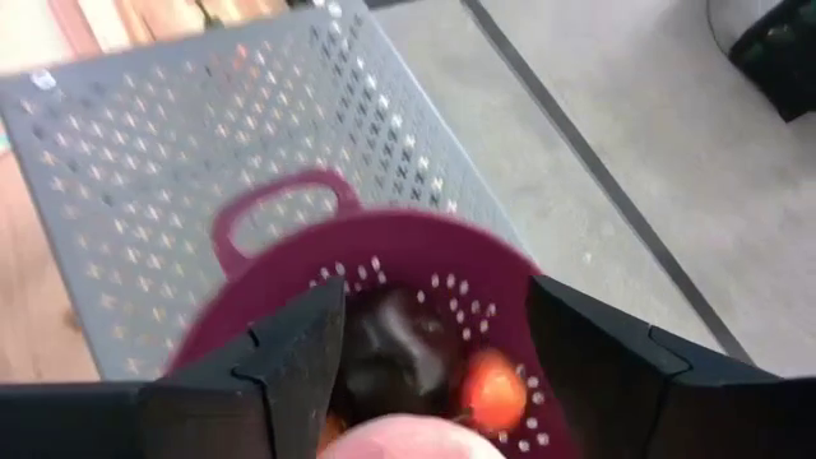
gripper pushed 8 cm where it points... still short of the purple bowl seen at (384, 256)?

No

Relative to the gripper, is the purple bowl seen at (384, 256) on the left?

Yes

